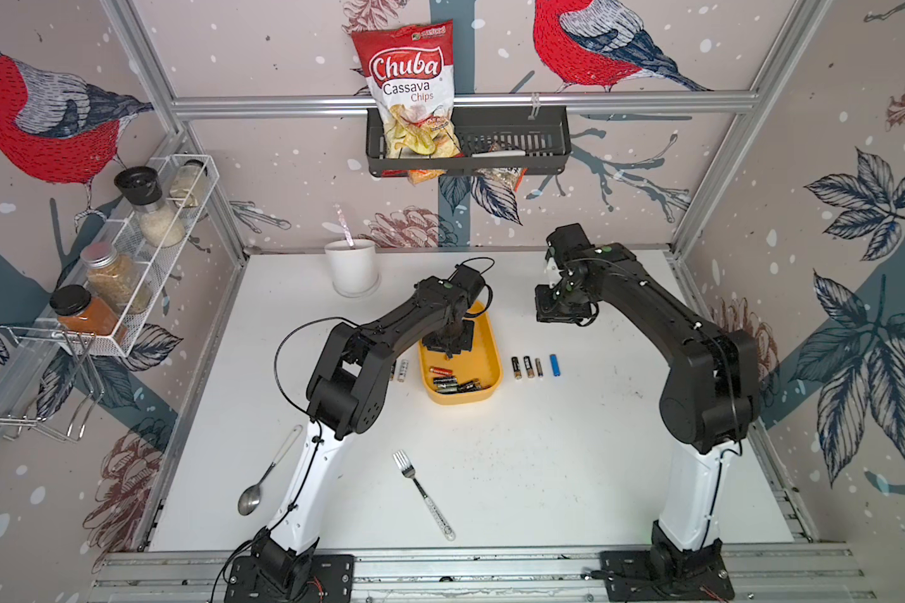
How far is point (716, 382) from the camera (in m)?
0.563
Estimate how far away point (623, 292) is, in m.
0.639
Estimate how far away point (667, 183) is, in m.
1.164
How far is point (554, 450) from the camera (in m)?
0.890
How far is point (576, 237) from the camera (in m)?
0.777
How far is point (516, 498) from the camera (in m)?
0.835
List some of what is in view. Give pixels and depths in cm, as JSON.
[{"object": "small clear spice jar", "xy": [186, 185], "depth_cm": 85.9}, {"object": "clear acrylic spice rack", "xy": [156, 206], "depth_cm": 76.3}, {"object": "silver metal fork", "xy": [401, 457], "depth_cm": 87.5}]
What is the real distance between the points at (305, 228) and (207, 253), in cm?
24.6
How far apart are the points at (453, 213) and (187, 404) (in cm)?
77.5
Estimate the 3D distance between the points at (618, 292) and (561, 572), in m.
0.486
